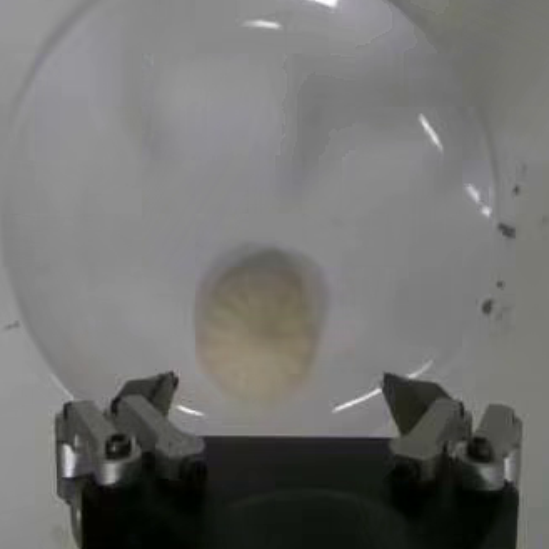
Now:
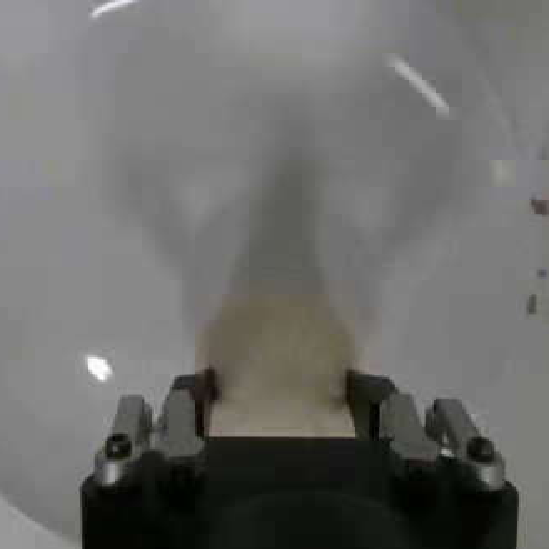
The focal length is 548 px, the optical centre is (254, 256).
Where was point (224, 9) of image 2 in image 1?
[284, 37]
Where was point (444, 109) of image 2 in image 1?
[436, 141]
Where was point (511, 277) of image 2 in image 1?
[473, 283]
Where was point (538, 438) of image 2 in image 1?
[474, 413]
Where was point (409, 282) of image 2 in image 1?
[393, 275]
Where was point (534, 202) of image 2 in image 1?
[502, 226]
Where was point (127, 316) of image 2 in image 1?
[169, 267]
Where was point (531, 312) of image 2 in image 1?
[486, 312]
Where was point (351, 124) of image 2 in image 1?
[368, 142]
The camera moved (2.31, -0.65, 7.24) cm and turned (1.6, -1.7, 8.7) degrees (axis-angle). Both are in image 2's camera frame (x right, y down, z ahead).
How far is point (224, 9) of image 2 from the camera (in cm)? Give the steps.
Same point in image 1: (284, 37)
Lens distortion: small
Without the rotation = (284, 37) rotated by (-1.6, 1.7, -8.7) degrees = (268, 51)
Shift in x = 268 - 224 = 44 px
Pixels from centre = 268 - 254 = 14 px
Depth = (focal length · move right - pixels from centre · move ahead) / shift = (548 · 2.31 - 14 · 7.24) / 44 = (1265.88 - 101.36) / 44 = 1164.52 / 44 = 26.5 cm
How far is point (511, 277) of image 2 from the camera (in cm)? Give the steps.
Same point in image 1: (473, 283)
Lens distortion: small
Without the rotation = (473, 283) rotated by (-1.6, 1.7, -8.7) degrees = (495, 264)
Shift in x = 495 - 511 = -16 px
Pixels from centre = 495 - 254 = 241 px
Depth = (focal length · move right - pixels from centre · move ahead) / shift = (548 · 2.31 - 241 · 7.24) / (-16) = (1265.88 - 1744.84) / (-16) = -478.96 / (-16) = 29.9 cm
